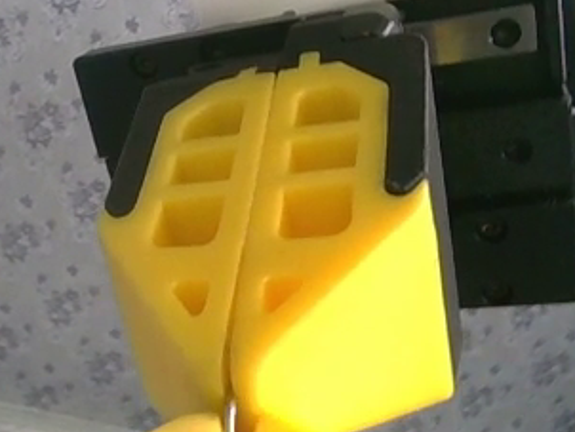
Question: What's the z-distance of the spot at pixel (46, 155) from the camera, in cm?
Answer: Around 67.4 centimeters

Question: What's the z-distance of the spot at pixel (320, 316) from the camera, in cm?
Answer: Around 9.4 centimeters

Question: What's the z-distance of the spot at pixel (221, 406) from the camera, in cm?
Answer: Around 9.0 centimeters

